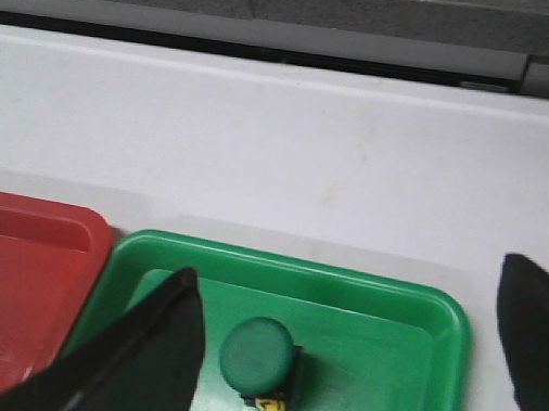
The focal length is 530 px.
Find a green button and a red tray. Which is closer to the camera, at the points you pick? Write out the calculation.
Green button: at (257, 358), depth ≈ 27.4 cm
Red tray: at (43, 277), depth ≈ 39.2 cm
Comparison: 27.4 < 39.2
Answer: green button
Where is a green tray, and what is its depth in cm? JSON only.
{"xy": [434, 299], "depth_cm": 33.6}
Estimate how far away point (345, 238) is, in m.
0.39
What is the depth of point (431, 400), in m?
0.32
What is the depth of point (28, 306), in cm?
38.1
